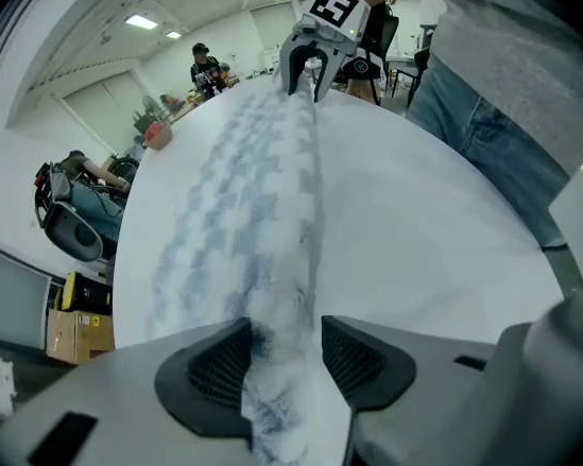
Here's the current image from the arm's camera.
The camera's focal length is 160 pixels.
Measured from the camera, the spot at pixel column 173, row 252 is 16.5 centimetres away.
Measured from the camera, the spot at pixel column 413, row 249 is 12.0 centimetres away.
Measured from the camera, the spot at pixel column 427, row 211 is 13.2 centimetres away.
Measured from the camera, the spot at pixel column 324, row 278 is 12.5 centimetres away.
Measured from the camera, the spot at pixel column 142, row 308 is 14.1 centimetres away.
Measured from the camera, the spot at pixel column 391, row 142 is 18.2 centimetres away.
